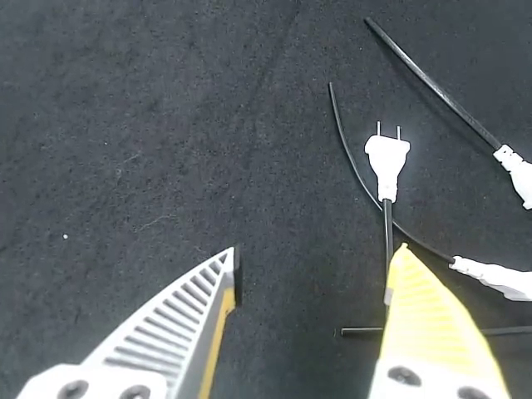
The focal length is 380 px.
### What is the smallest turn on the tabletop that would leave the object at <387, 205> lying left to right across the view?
89 degrees

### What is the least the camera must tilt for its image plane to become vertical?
68 degrees

